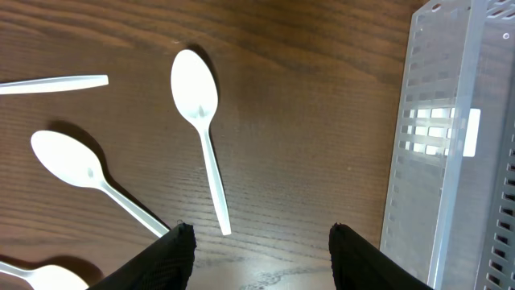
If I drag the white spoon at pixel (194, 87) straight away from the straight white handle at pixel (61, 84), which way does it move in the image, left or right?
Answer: right
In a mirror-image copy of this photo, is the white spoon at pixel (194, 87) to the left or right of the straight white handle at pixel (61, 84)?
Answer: left
